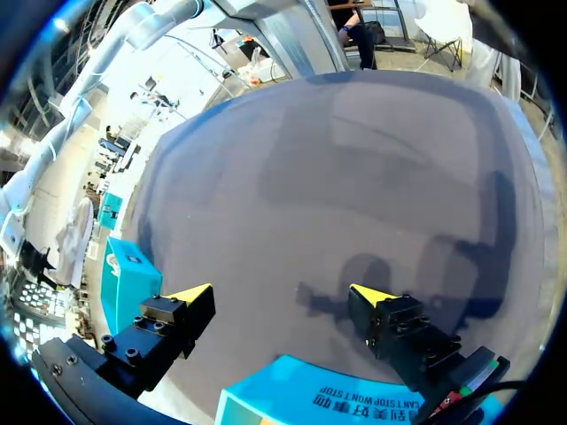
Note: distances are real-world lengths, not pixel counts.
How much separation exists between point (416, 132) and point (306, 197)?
24.4 centimetres

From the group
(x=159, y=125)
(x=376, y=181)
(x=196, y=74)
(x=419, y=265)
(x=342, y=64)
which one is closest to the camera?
(x=419, y=265)

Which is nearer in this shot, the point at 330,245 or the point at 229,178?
the point at 330,245

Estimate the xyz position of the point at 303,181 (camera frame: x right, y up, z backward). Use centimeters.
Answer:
(3.8, 6.1, -32.4)

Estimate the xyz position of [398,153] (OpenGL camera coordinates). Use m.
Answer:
(0.194, 0.106, -0.256)

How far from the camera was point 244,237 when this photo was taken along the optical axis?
0.34 m

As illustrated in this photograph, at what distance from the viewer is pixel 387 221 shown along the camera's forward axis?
23.8cm

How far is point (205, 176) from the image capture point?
0.47m

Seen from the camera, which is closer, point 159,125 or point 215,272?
point 215,272

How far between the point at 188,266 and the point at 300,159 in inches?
13.87

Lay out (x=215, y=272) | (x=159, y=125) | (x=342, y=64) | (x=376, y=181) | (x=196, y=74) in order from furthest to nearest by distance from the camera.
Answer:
(x=159, y=125) > (x=196, y=74) > (x=342, y=64) > (x=215, y=272) > (x=376, y=181)

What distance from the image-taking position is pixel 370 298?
82mm

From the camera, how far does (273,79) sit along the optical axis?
186.1cm

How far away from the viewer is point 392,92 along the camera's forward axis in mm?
290

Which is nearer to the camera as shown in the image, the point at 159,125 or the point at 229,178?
the point at 229,178

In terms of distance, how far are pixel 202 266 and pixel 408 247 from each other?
392mm

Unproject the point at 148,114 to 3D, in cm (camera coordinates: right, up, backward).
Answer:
(-293.9, 225.5, -288.4)

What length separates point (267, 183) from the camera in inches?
14.18

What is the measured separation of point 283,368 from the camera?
19.6 cm

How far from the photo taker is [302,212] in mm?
307

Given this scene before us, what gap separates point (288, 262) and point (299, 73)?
813 mm

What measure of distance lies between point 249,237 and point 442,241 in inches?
12.70

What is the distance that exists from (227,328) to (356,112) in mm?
500
